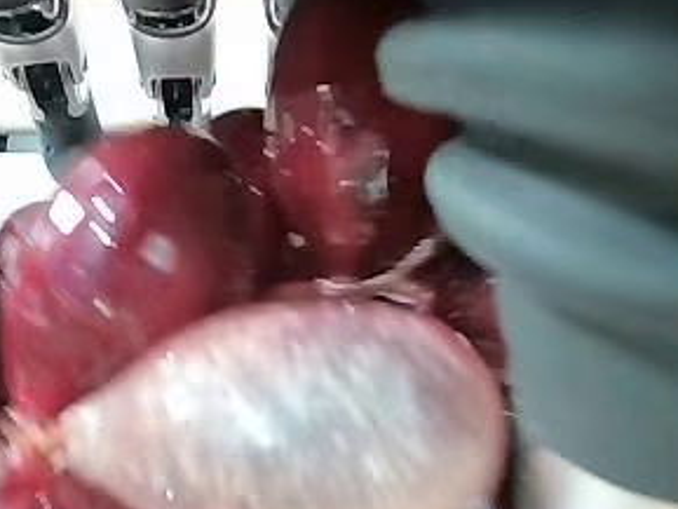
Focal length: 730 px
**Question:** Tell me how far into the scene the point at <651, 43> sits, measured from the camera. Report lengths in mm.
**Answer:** about 54 millimetres

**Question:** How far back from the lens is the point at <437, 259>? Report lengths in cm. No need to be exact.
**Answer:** about 9 centimetres

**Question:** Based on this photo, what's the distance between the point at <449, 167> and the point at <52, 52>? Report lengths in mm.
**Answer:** about 76 millimetres

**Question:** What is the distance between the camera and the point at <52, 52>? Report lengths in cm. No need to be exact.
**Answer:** about 12 centimetres

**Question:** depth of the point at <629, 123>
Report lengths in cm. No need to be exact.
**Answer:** about 6 centimetres

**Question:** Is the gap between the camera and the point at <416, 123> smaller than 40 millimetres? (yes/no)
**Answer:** no

